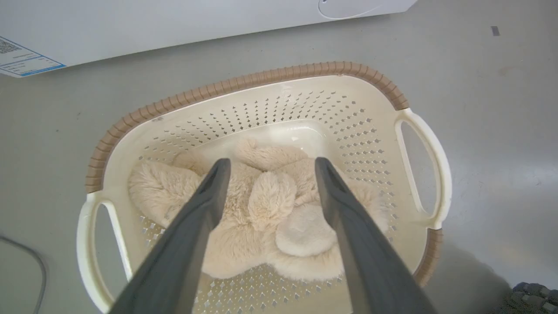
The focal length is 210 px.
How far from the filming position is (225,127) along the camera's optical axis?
296mm

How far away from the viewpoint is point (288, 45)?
0.351 metres

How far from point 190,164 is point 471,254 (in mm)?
507

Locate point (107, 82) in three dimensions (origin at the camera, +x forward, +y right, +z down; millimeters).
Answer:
(332, -266, -111)

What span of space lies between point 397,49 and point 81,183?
569mm

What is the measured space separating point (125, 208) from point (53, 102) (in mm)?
278

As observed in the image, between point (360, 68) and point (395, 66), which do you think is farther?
point (395, 66)

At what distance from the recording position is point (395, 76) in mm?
366

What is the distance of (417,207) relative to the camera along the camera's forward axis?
0.718 feet

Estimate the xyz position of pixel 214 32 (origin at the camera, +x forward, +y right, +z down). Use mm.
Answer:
(320, -93, -181)

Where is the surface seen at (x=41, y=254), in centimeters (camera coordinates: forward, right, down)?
(32.2, -37.4, 16.3)

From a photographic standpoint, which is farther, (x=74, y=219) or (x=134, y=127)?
(x=74, y=219)

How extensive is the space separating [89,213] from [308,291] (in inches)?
8.85

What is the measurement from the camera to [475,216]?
0.372m

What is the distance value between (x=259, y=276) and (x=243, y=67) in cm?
30.4

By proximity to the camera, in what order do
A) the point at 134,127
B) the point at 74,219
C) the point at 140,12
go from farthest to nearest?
the point at 74,219
the point at 140,12
the point at 134,127

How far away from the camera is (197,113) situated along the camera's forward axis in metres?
0.233

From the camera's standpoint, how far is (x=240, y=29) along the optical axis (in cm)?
32.4

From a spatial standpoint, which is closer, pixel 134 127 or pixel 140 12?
pixel 134 127

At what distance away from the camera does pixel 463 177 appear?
0.372 metres

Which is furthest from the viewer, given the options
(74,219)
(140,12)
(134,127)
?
(74,219)

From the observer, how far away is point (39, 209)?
0.325m

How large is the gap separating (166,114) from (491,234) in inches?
22.18
